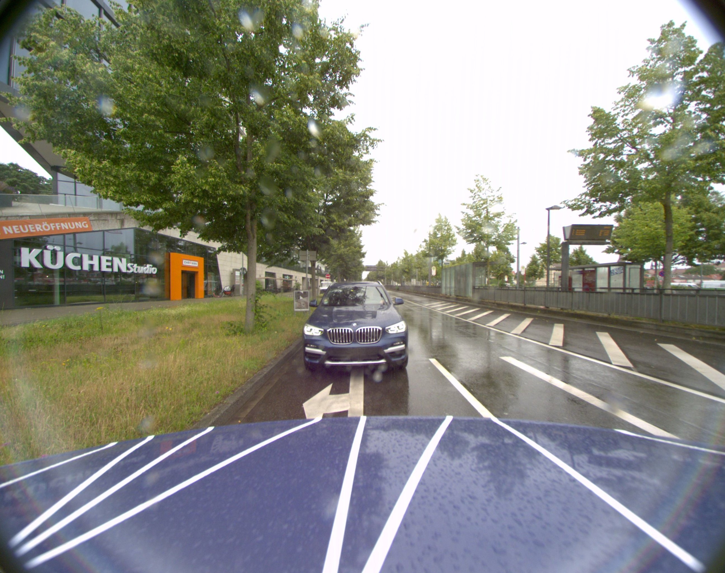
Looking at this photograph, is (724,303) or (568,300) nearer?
(724,303)

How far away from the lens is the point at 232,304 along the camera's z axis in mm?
15396

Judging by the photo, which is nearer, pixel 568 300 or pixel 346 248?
pixel 568 300

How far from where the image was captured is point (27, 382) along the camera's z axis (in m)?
3.67

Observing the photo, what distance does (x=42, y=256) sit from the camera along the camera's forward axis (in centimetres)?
1316

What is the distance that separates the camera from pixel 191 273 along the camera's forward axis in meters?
24.5

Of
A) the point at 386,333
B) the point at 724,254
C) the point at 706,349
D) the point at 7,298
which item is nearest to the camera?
the point at 386,333

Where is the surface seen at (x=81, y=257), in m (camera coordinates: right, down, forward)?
(-16.36, -1.86, 14.76)

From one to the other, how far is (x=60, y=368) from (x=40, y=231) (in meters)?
14.8

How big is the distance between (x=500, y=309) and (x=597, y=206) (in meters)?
6.92

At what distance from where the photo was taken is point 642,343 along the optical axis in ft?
22.0

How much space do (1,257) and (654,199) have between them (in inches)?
976

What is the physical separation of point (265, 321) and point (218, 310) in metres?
5.88

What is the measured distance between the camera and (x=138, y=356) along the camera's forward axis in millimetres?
5080

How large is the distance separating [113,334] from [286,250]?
10.3 meters

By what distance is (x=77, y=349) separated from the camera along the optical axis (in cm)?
530

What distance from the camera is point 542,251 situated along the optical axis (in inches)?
1040

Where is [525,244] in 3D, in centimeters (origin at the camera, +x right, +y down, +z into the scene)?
(2036, -572, 3217)

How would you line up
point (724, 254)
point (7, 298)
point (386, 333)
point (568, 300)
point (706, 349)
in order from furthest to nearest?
point (724, 254), point (7, 298), point (568, 300), point (706, 349), point (386, 333)

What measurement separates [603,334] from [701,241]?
30.3 m

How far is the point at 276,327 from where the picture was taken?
28.7ft

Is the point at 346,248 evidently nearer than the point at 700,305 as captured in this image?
No

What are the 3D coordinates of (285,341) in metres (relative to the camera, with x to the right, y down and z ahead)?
(-2.06, 1.37, 6.67)
